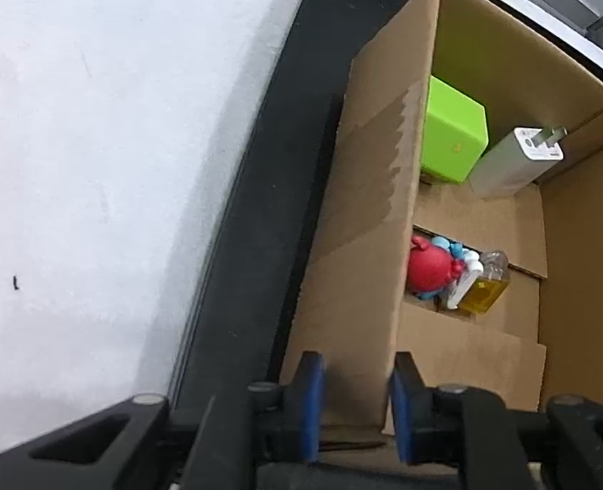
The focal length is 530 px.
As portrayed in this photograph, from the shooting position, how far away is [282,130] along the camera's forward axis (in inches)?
10.68

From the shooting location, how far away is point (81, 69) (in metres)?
0.24

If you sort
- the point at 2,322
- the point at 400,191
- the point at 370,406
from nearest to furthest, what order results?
1. the point at 370,406
2. the point at 400,191
3. the point at 2,322

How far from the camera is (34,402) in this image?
0.612 ft

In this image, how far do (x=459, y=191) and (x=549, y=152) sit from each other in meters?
0.06

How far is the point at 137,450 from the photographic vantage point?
0.250 ft

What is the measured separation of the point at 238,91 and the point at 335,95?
0.06 m

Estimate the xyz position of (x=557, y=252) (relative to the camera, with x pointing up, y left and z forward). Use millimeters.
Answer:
(-5, -155, 294)

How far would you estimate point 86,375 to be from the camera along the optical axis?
0.20 meters

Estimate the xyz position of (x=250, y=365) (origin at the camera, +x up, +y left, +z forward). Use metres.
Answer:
(-0.053, 0.023, 0.226)

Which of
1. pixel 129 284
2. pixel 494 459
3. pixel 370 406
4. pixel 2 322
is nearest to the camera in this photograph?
pixel 494 459

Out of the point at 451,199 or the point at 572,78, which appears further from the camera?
the point at 451,199

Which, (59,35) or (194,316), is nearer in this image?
(194,316)

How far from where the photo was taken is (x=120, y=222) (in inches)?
8.89

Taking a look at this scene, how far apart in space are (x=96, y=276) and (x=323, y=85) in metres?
0.16

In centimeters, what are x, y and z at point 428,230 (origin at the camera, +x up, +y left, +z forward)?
(0.8, -6.7, 27.3)

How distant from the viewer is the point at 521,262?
0.957 feet

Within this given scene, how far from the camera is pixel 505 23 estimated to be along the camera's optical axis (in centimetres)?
22.3

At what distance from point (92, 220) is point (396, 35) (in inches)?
6.14

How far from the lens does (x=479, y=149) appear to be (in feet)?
0.82

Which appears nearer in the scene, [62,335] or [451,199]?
[62,335]

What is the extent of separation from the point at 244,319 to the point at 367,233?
84 millimetres
